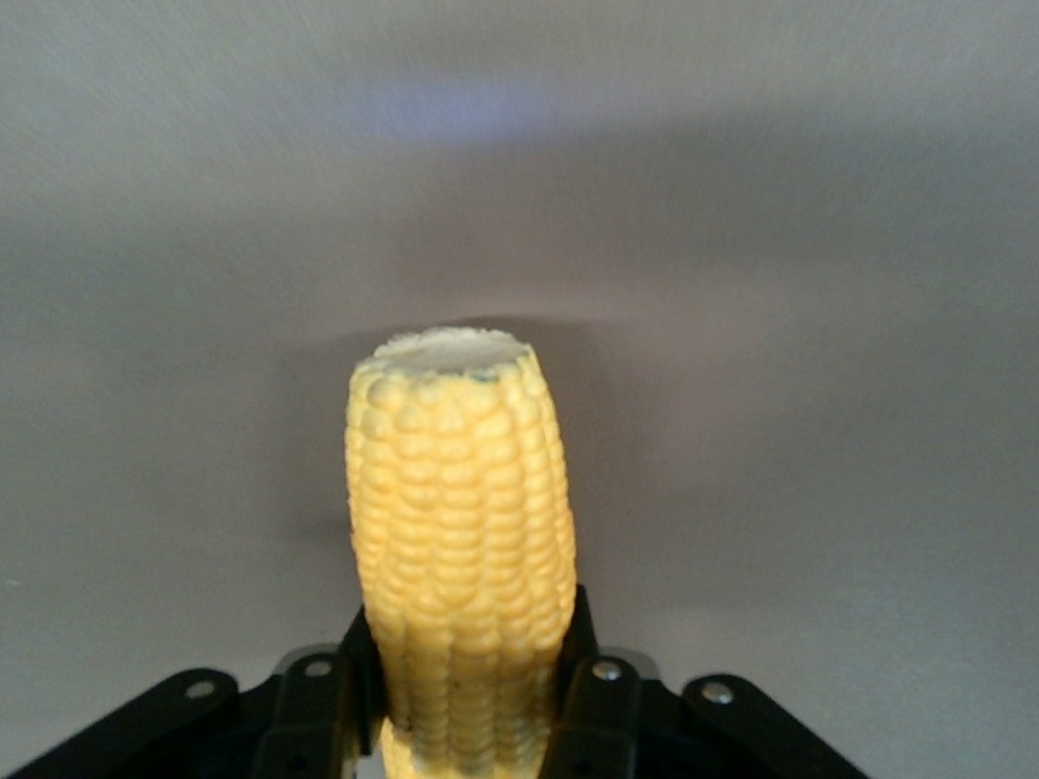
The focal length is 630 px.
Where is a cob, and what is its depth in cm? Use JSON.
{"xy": [456, 469], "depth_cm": 11.2}
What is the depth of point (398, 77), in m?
0.121
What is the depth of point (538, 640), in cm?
12.6
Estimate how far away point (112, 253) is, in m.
0.134
